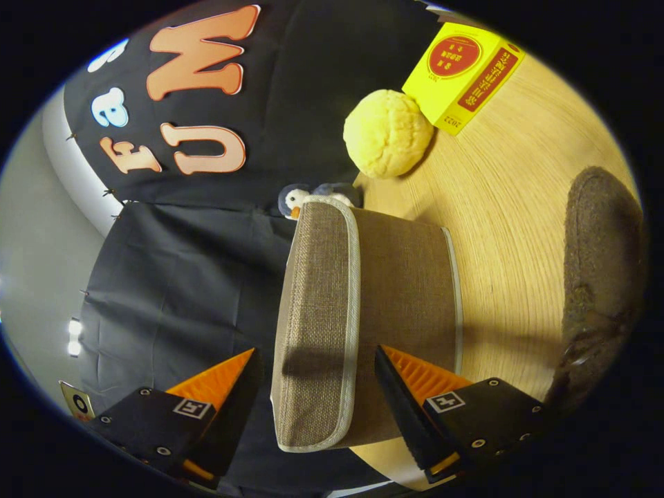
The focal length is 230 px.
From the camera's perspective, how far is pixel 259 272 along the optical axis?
3.376 ft

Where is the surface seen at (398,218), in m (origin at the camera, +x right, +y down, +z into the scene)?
(0.067, -0.036, 0.220)

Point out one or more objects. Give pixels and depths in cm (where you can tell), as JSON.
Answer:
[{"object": "small plush penguin", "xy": [295, 200]}, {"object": "storage box", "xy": [404, 290], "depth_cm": 18.1}, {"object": "bumpy yellow ball", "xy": [388, 133], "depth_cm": 26.9}, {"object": "wooden table", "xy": [504, 207], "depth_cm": 16.5}, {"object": "glossy yellow carton", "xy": [462, 72]}]

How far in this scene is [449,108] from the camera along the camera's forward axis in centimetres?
19.7

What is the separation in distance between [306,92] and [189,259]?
3.226 ft

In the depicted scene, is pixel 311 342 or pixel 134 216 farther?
pixel 134 216

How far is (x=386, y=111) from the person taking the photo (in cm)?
25.4

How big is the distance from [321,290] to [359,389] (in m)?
0.090

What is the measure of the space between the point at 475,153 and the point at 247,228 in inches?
41.09

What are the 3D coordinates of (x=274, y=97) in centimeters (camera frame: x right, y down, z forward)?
(-14.3, -47.1, 46.7)

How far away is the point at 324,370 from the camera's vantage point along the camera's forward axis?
0.428 feet

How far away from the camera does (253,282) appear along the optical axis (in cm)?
100.3

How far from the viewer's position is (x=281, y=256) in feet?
3.499

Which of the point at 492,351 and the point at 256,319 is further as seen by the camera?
the point at 256,319

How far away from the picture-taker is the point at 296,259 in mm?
173

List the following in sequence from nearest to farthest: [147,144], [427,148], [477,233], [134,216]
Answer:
1. [477,233]
2. [427,148]
3. [147,144]
4. [134,216]

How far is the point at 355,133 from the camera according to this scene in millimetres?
299

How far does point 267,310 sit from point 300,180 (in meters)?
0.660
